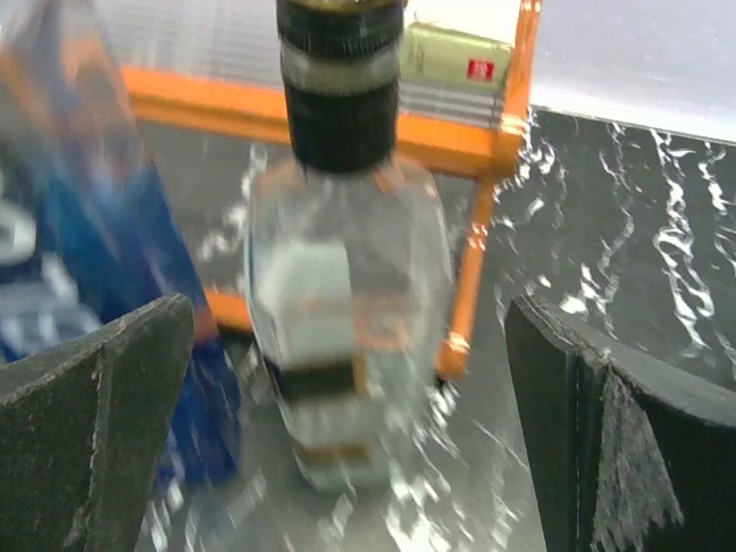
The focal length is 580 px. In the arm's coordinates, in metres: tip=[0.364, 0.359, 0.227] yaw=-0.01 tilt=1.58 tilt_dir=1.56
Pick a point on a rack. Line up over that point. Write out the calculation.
Rack: pixel (233, 109)
Going straight down, the gripper lands at: (365, 522)
Offset right in the image ≈ -0.059 m
Offset up in the image ≈ 0.141 m
Image right, in the arm's axes = (cos(yaw), sin(yaw)) = (cos(-0.01), sin(-0.01)) = (1.000, -0.010)
Image up, in the arm's axes = (-sin(yaw), cos(yaw)) = (0.010, 1.000)
Move = offset right * image right + offset up * image up = -0.059 * (1.000, -0.010) + 0.141 * (0.010, 1.000) = (-0.058, 0.142) m
Target = tip + move = (0.364, 0.359) + (-0.058, 0.142) = (0.306, 0.501) m
Length of the move = sqrt((-0.058)^2 + 0.142^2) = 0.153 m
Already lined up (within 0.02 m)? 0.153 >= 0.02, so no
